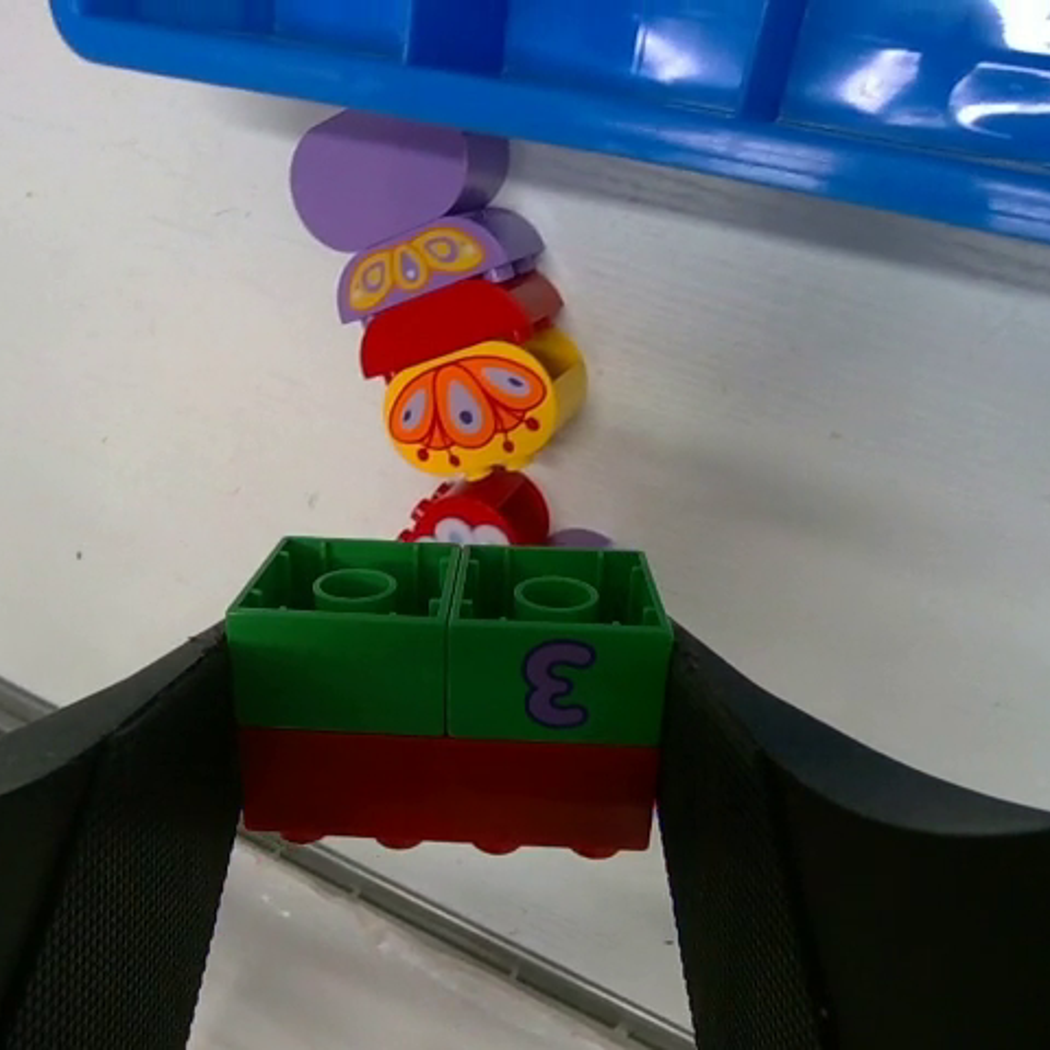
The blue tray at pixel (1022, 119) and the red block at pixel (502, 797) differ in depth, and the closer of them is the red block.
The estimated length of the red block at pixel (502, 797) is 6.2 centimeters.
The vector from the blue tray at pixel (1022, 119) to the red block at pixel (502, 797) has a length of 20.9 centimeters.
